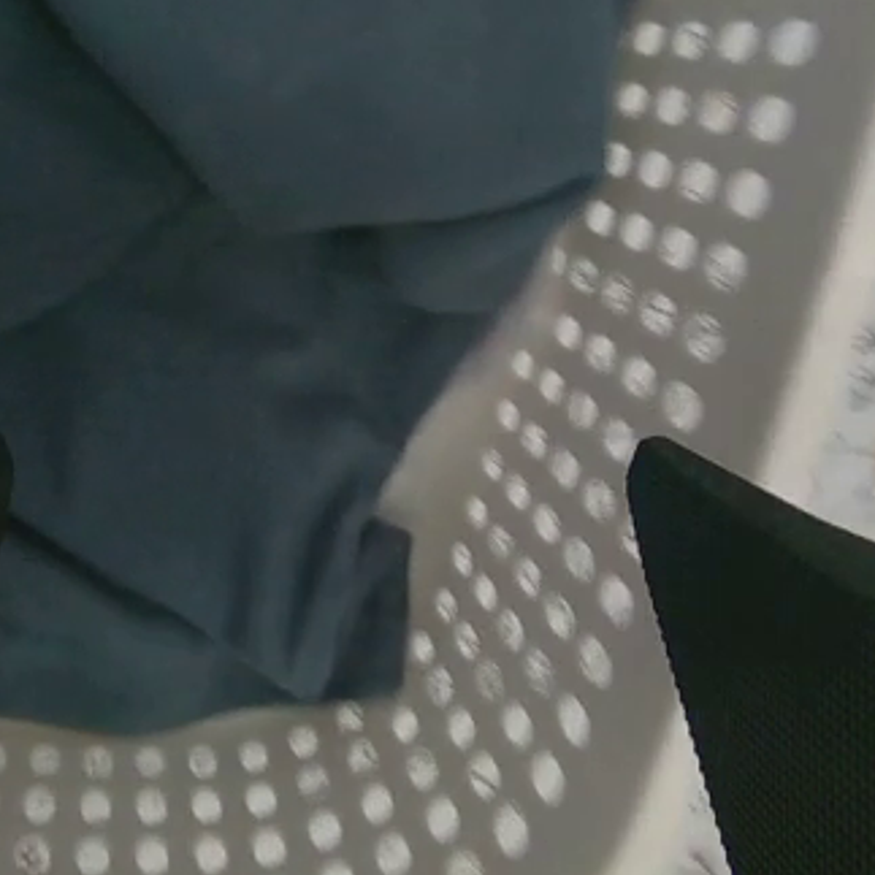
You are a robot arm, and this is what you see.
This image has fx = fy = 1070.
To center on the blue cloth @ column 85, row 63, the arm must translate left.
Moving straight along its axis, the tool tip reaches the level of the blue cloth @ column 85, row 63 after 6 centimeters.
